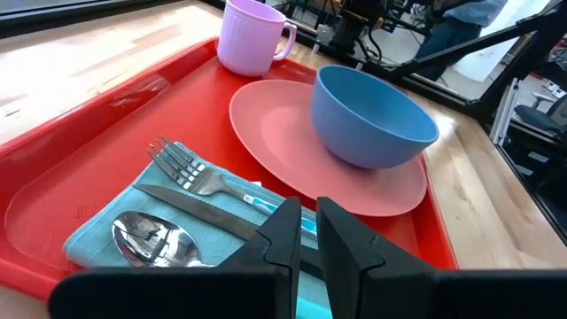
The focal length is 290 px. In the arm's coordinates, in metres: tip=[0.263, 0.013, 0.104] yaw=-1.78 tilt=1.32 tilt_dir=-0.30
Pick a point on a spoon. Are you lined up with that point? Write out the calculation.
Spoon: at (156, 239)
Spot straight below the gripper: below the image
Error right in the image: about -0.066 m
Error up in the image: about 0.040 m
Image right, in the arm's axes = (cos(yaw), sin(yaw)) = (cos(-1.78), sin(-1.78)) = (-0.208, -0.978)
Image up, in the arm's axes = (-sin(yaw), cos(yaw)) = (0.978, -0.208)
Move = error right * image right + error up * image up = -0.066 * (-0.208, -0.978) + 0.040 * (0.978, -0.208) = (0.053, 0.056) m
Goal = tip + move = (0.263, 0.013) + (0.053, 0.056) = (0.316, 0.069) m
Length of the move = sqrt(0.053^2 + 0.056^2) = 0.077 m
Lined up (within 0.02 m)? 0.077 >= 0.02, so no
